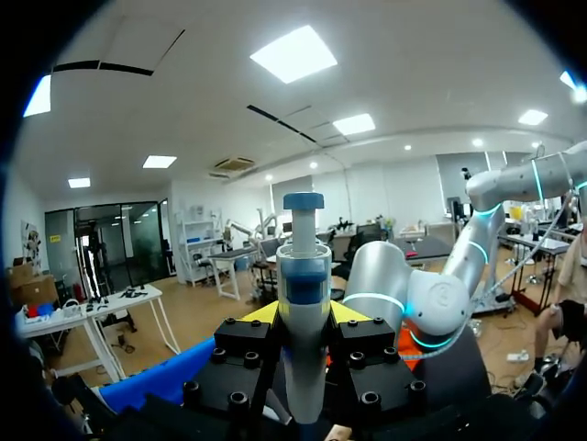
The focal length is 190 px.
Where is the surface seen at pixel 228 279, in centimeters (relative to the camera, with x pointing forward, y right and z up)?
(412.2, -168.3, -113.2)

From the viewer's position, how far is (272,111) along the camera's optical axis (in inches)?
85.39

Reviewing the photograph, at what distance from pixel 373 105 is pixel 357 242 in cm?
191.9

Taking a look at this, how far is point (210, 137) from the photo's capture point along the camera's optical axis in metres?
2.507

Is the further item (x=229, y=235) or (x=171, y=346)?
(x=229, y=235)

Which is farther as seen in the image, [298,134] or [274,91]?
[298,134]

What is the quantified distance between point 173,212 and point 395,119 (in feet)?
16.462

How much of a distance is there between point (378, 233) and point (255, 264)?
2086 millimetres

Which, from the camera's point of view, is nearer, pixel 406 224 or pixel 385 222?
pixel 385 222

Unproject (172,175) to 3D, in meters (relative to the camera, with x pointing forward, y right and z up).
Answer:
(3.744, -3.076, 1.283)

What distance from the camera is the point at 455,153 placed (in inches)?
145.27

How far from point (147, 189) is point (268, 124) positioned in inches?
167.17

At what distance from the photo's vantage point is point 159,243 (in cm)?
463.6

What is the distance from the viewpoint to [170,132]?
1986 millimetres

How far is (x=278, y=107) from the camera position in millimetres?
2102

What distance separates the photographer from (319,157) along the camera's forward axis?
13.615 ft

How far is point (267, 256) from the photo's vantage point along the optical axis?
7.574ft
